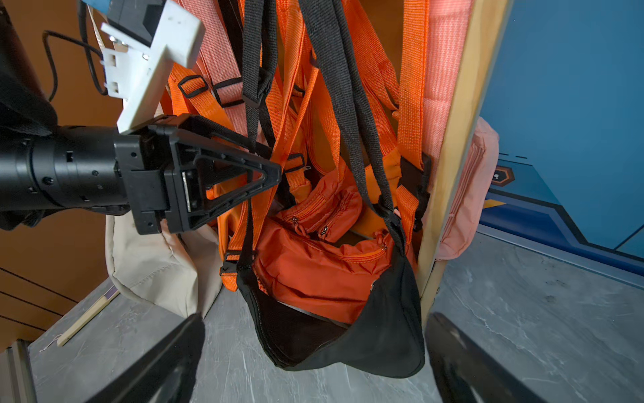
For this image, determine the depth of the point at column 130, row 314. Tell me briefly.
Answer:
Close to 50.0cm.
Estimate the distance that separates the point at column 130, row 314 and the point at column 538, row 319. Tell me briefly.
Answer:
About 77.4cm apart.
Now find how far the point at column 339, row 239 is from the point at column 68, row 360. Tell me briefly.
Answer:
approx 60.2cm
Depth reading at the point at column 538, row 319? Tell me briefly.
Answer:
35.0cm from the camera.
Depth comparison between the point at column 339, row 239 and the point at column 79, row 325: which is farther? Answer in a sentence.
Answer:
The point at column 79, row 325 is deeper.
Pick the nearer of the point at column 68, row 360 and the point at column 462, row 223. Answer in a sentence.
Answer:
That's the point at column 462, row 223.
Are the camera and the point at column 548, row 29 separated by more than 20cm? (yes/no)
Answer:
Yes
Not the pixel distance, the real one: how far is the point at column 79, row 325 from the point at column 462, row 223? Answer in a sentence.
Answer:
It's about 80.6cm.
